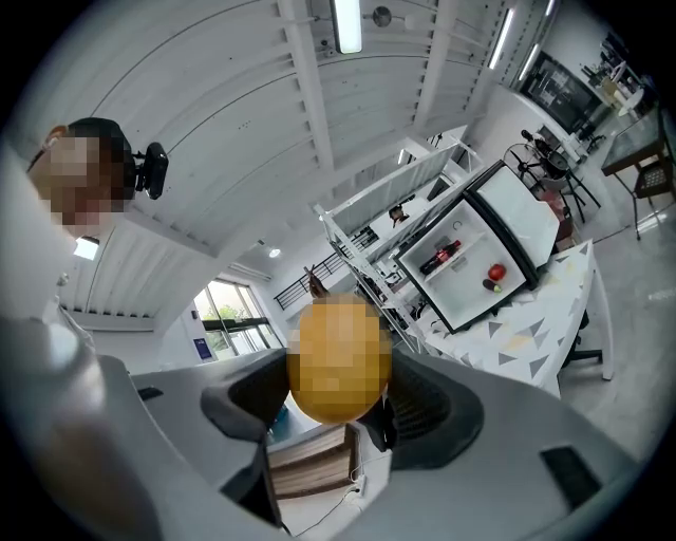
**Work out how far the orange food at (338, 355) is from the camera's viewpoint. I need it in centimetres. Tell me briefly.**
In camera coordinates, the orange food at (338, 355) has a depth of 9.7 centimetres.

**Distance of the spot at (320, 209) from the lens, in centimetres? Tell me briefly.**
The depth of the spot at (320, 209) is 123.1 centimetres.

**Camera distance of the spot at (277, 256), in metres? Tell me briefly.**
The camera sees the spot at (277, 256) at a depth of 6.591 metres.

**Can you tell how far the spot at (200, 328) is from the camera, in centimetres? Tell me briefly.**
The estimated depth of the spot at (200, 328) from the camera is 272.0 centimetres.

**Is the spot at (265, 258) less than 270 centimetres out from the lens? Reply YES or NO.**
NO

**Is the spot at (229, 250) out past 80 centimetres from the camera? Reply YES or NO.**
YES

